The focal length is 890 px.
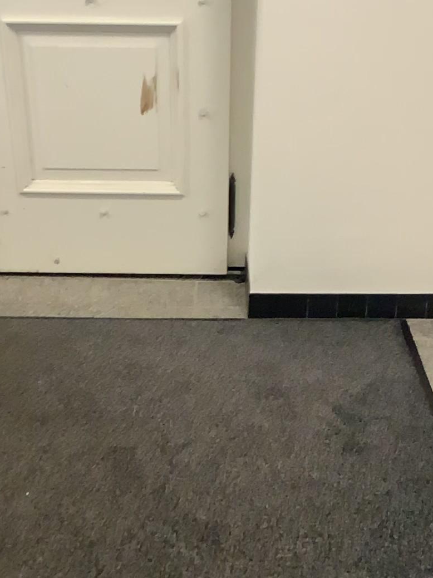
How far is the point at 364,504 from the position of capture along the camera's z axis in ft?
7.01

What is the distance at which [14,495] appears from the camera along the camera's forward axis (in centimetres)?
216

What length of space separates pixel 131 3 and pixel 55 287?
1004 mm

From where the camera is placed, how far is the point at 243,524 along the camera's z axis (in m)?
2.07

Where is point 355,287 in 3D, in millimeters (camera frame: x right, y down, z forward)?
(462, -6, 2943)

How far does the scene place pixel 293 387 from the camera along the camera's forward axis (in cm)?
260

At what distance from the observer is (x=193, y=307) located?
301 centimetres

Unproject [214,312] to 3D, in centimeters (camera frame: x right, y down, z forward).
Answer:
(-1, 8, 299)

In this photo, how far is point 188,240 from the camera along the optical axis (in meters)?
3.14

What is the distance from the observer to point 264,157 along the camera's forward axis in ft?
8.90

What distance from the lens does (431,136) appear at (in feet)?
8.77

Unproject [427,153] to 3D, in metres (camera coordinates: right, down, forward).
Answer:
(0.64, -0.41, 2.70)

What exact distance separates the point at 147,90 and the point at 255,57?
468mm

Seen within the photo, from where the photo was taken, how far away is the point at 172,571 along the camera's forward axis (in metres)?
1.94
